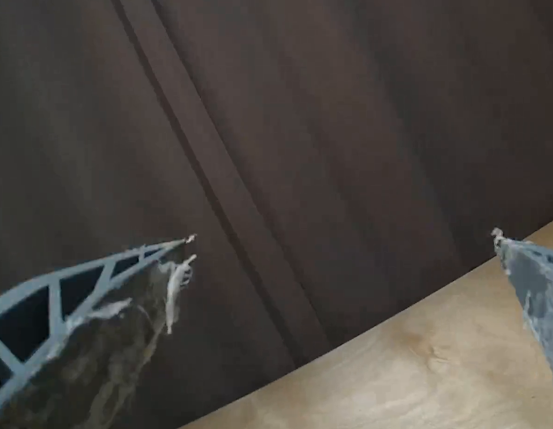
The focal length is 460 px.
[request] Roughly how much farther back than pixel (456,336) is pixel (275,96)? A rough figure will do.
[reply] around 52 cm
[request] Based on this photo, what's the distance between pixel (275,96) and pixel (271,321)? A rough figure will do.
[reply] around 52 cm
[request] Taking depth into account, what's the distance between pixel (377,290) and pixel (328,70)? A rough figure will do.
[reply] around 54 cm
